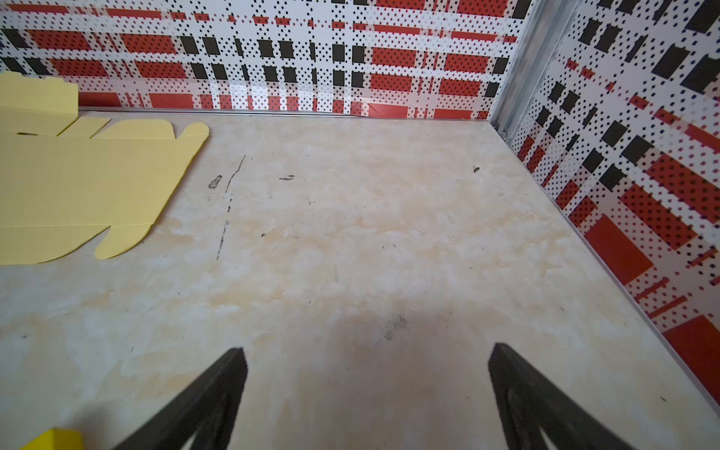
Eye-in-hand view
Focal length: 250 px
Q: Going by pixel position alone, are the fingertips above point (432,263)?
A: no
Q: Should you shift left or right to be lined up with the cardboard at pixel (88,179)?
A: left
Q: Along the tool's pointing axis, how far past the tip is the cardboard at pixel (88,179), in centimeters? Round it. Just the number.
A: 20
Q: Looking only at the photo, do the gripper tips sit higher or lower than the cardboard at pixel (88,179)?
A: lower
